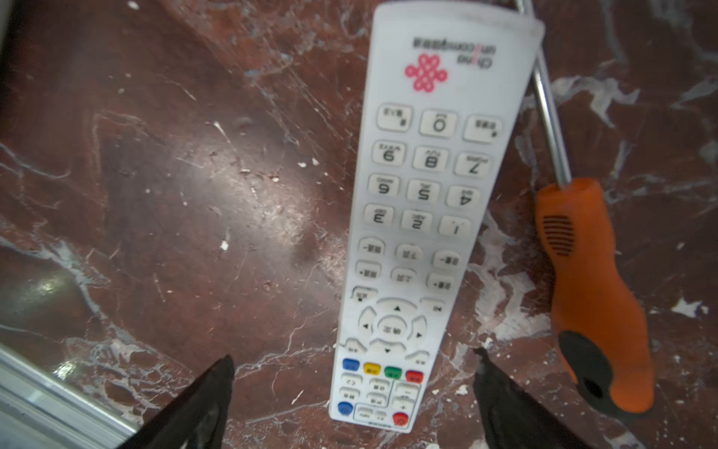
| the red logo left-right relation to gripper | right |
| sideways move to the orange-handled screwdriver | 94 millimetres right |
| the orange-handled screwdriver forward offset from the fingertips along the approach axis | 14 millimetres |
| the red logo distance from lens | 81 millimetres |
